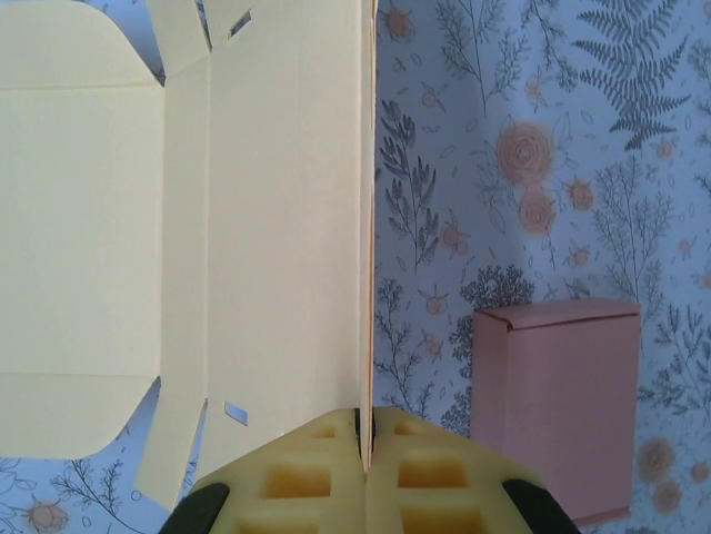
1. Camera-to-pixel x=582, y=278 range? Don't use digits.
Thirty-two centimetres
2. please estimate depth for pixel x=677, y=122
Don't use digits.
Thirty-three centimetres
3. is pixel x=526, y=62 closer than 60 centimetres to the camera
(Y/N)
Y
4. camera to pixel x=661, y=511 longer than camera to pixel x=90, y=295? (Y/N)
Y
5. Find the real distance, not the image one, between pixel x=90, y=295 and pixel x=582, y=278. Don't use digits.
Thirty-two centimetres
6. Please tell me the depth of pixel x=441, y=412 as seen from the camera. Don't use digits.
Thirty-one centimetres
